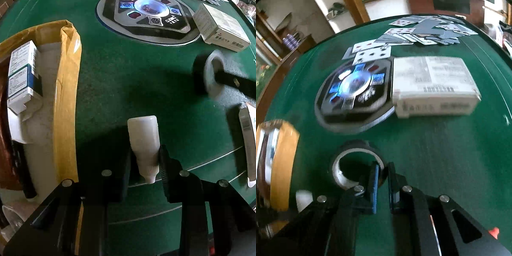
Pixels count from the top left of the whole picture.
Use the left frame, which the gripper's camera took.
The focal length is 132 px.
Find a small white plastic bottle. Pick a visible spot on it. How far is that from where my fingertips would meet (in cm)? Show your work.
Where the fingertips would meet: pixel (144, 152), depth ≈ 13.1 cm
Small white plastic bottle: pixel (145, 136), depth ≈ 10.7 cm
Forward = object depth - fingertip depth = 10.7 - 13.1 = -2.4 cm
Right of the fingertips ≈ 0.1 cm
Down from the fingertips ≈ -2.0 cm
Total distance = √(forward² + right² + down²) = √((-2.4)² + 0.1² + (-2.0)²) = 3.1 cm
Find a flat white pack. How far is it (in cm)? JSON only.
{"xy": [252, 140], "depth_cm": 15.1}
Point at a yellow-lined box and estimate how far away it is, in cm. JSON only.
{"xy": [67, 67], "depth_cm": 9.6}
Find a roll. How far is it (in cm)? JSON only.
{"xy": [208, 74], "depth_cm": 12.7}
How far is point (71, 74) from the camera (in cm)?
10.8
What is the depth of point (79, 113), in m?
0.13
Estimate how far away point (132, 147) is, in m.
0.11
